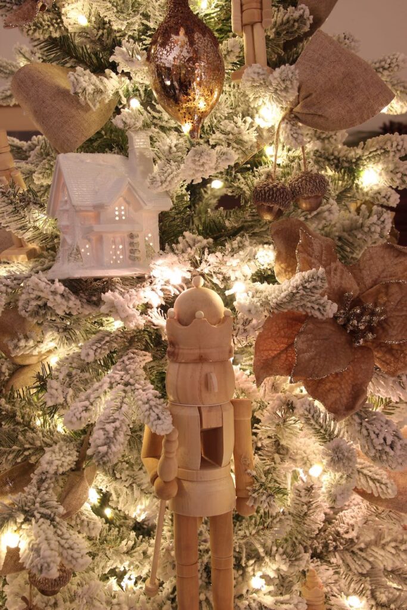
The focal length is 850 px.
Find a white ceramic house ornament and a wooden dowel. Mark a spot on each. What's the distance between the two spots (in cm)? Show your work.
White ceramic house ornament: at (105, 211), depth ≈ 87.5 cm
Wooden dowel: at (156, 554), depth ≈ 84.5 cm
Offset across the image ≈ 34.7 cm
Depth offset = 87.5 − 84.5 = 3.0 cm
Distance = √(offset across the image² + depth offset²) = √(34.7² + 3.0²) = 34.8 cm
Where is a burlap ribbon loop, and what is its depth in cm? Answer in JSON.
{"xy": [336, 86], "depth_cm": 85.1}
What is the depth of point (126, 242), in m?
0.892
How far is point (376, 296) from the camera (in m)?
0.830
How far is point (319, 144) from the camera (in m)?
0.942
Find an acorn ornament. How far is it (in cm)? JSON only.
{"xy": [272, 199], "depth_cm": 86.2}
